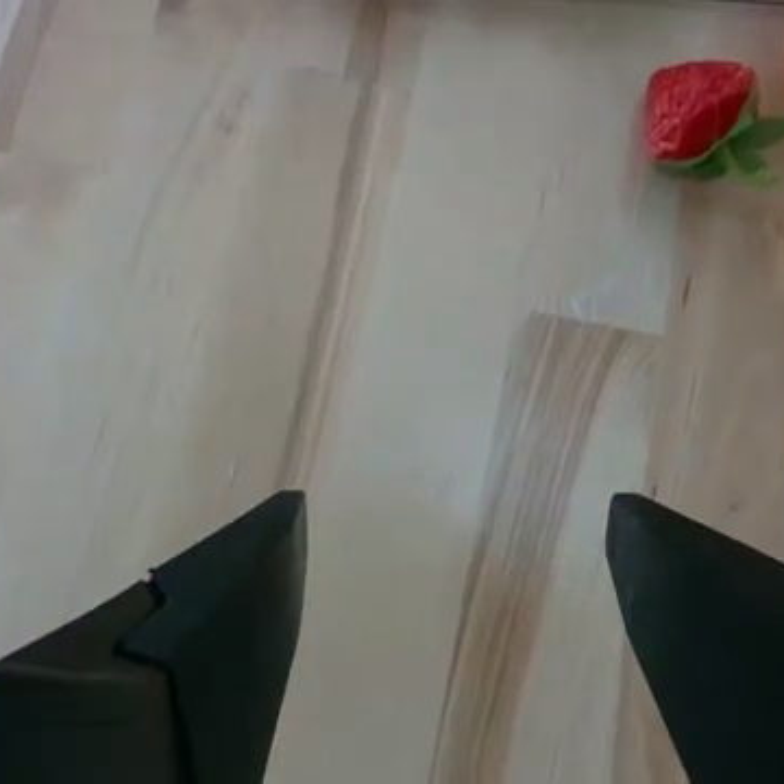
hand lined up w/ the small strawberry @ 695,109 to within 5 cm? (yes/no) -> no
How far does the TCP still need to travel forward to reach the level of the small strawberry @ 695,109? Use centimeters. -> 11.4 cm
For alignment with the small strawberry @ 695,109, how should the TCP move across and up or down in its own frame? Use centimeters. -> right by 7.3 cm and up by 6.4 cm
